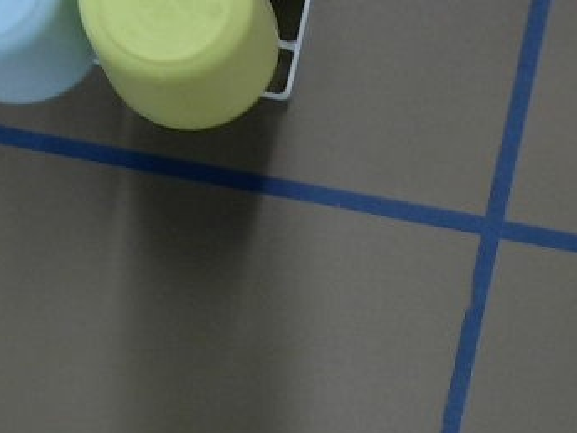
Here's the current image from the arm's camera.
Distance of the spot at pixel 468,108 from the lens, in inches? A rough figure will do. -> 16 in
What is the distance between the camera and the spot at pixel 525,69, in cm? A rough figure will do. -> 39 cm
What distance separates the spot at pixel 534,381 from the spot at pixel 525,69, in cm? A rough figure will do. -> 16 cm
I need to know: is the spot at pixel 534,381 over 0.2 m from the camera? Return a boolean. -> True
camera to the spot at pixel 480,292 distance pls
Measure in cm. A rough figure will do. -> 41 cm
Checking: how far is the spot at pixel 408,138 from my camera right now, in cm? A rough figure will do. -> 40 cm
